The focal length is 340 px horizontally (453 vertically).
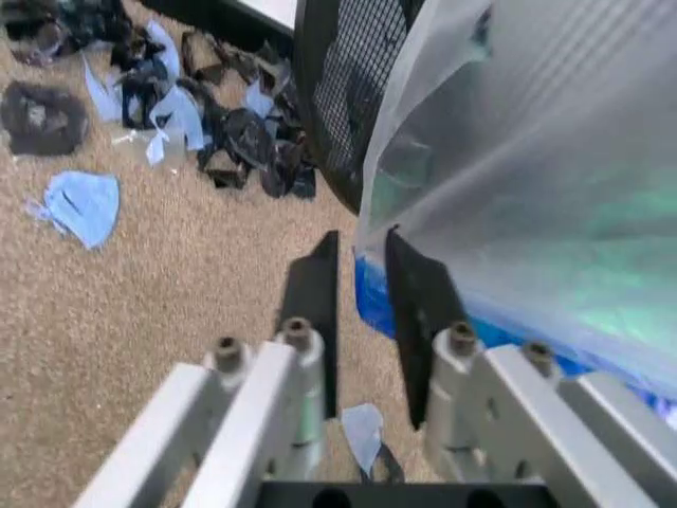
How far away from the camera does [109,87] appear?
1.149 feet

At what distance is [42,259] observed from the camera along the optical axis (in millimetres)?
287

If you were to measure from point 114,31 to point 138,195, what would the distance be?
0.144 meters

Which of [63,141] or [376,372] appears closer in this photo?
[63,141]

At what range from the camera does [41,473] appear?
0.256 meters

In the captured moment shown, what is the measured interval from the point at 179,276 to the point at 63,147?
135 mm

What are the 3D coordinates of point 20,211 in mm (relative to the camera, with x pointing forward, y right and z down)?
(287, -267, -28)

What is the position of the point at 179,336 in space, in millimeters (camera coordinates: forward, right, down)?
(329, -151, 58)

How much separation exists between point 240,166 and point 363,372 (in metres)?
0.242

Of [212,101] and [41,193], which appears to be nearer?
[41,193]

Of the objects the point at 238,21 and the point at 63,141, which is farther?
the point at 238,21

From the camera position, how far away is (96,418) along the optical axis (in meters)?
0.280

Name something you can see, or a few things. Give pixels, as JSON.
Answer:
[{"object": "trash bin", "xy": [349, 96]}]

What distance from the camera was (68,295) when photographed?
0.950 ft

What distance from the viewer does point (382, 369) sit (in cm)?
45.4

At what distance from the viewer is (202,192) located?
0.379 metres

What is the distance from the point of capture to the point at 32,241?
286mm

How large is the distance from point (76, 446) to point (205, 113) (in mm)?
274
